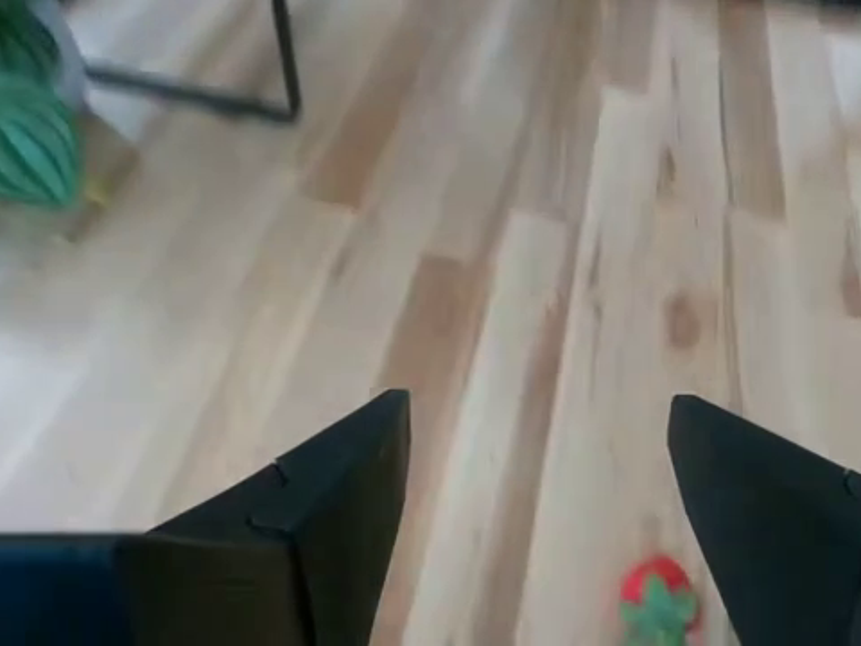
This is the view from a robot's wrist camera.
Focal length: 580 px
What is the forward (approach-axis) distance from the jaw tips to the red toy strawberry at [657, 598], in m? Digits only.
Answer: 0.094
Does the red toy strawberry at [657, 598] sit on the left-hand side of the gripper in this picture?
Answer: No.
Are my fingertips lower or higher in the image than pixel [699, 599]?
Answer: Higher.
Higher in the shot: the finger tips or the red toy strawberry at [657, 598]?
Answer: The finger tips.
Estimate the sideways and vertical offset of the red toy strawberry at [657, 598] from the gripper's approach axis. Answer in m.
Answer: right 0.061, then down 0.134
